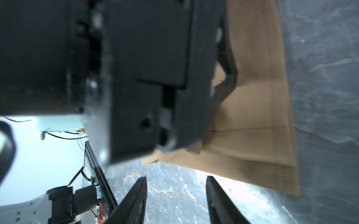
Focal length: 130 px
From the tips of the fingers, how far forward along the approach axis is the tan skirt at (252, 116)? -> 0.032 metres
Which way should I jog the tool to line it up with the tan skirt at (252, 116), left or right? -> right
Report the tan skirt at (252, 116)'s offset above or below the gripper's aim line in the gripper's own frame. -> up: 0.037 metres
